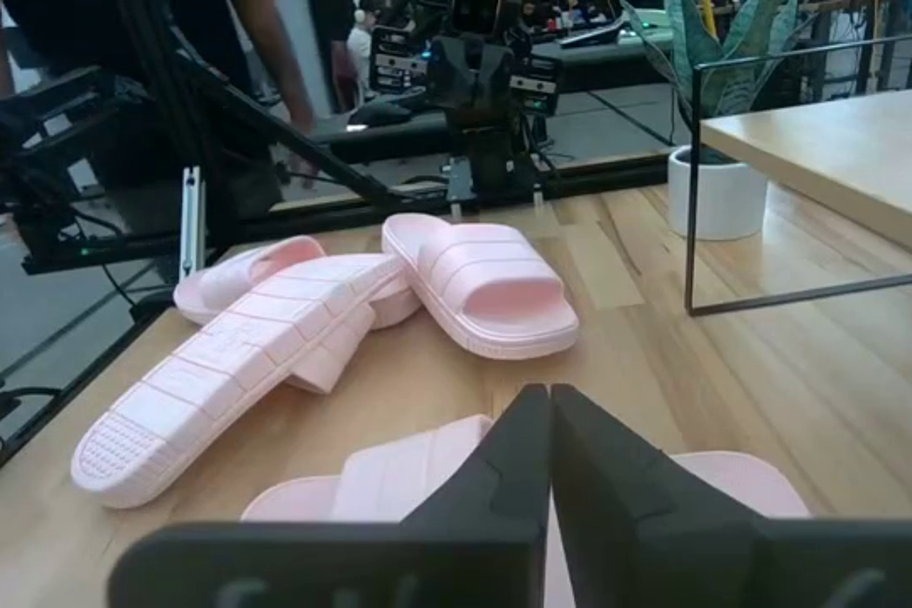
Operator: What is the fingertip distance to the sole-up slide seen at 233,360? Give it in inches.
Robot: 11.8 inches
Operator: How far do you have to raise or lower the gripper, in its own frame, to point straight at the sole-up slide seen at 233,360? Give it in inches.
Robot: 3.9 inches down
